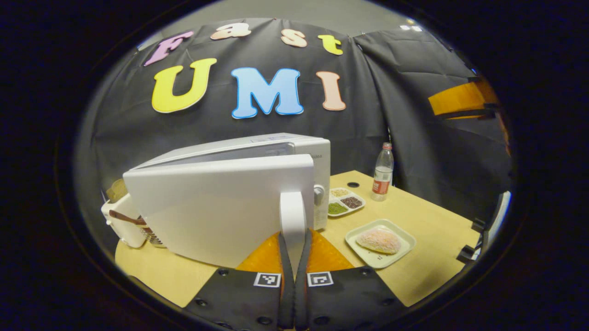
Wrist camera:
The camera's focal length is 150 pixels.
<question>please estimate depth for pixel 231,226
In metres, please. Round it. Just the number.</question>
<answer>0.16</answer>
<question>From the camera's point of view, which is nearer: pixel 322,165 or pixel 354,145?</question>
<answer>pixel 322,165</answer>
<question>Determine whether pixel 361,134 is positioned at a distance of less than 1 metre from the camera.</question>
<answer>Yes</answer>
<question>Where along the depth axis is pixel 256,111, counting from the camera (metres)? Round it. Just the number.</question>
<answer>0.60</answer>
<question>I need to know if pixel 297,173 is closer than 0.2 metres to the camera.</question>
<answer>Yes</answer>
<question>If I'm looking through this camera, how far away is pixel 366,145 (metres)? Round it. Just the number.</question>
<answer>0.86</answer>
